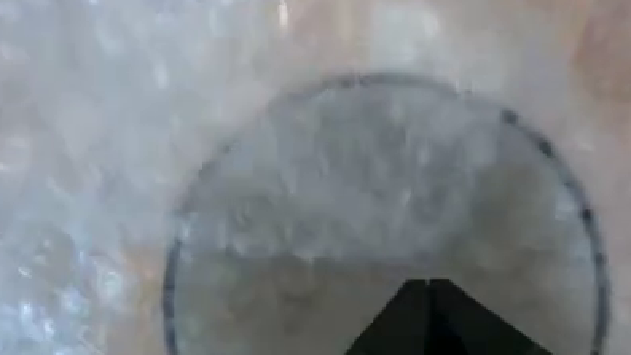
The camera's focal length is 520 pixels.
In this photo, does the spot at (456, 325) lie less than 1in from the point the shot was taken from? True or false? false
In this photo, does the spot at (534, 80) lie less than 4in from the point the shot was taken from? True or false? false
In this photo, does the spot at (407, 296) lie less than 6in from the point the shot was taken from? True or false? true
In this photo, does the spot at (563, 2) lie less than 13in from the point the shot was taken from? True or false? true
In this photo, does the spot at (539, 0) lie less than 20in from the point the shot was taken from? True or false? true
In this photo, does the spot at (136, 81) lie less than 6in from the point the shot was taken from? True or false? false
